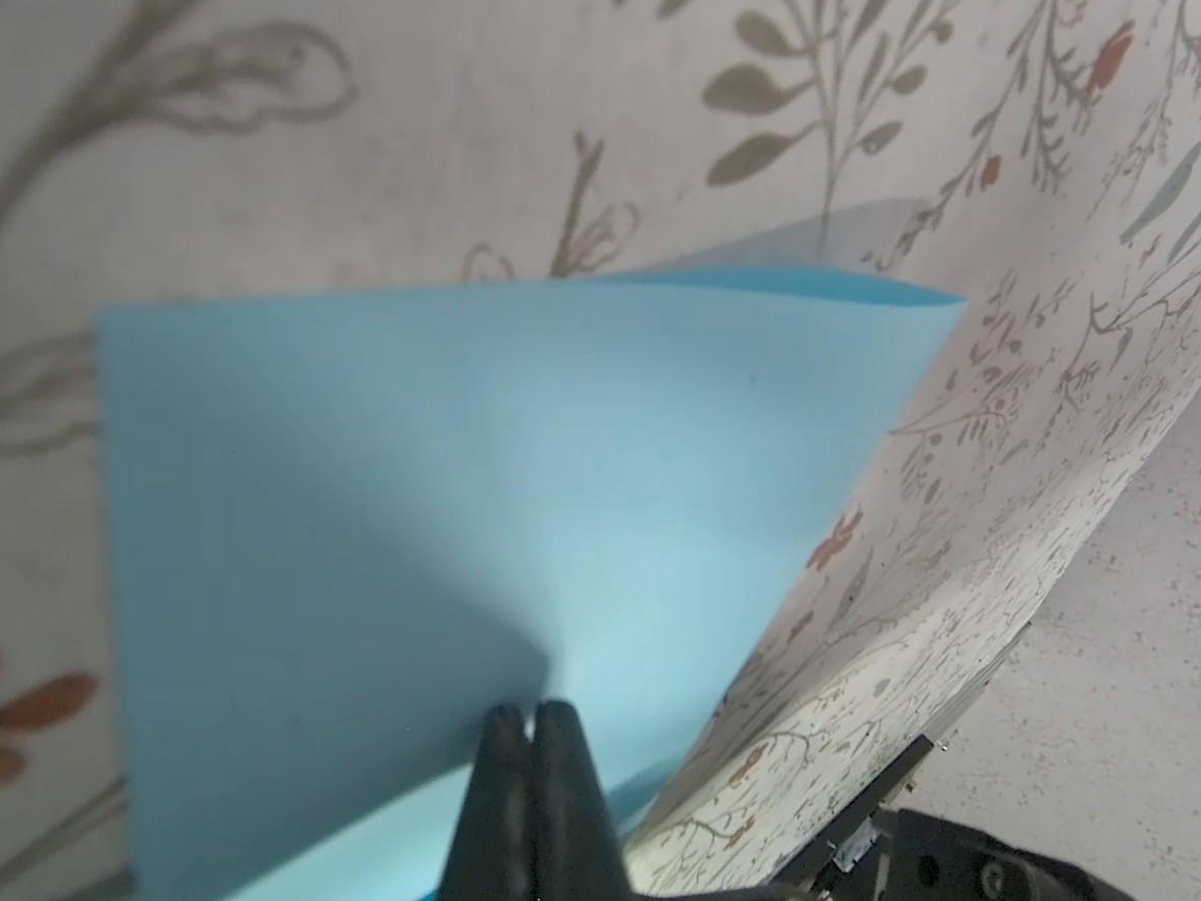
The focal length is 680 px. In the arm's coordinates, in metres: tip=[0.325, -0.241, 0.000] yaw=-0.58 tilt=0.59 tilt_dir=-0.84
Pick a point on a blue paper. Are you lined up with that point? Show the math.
Blue paper: pixel (448, 503)
Going straight down, the gripper lands at: (513, 717)
Error right in the picture ≈ -0.008 m
Error up in the picture ≈ 0.047 m
Picture right, in the arm's axes = (cos(yaw), sin(yaw)) = (cos(-0.58), sin(-0.58)) = (0.836, -0.548)
Picture up, in the arm's axes = (-sin(yaw), cos(yaw)) = (0.548, 0.836)
Move = error right * picture right + error up * picture up = -0.008 * (0.836, -0.548) + 0.047 * (0.548, 0.836) = (0.019, 0.044) m
Target = tip + move = (0.325, -0.241) + (0.019, 0.044) = (0.344, -0.197) m
Length of the move = sqrt(0.019^2 + 0.044^2) = 0.048 m
Lined up (within 0.02 m)? 0.048 >= 0.02, so no
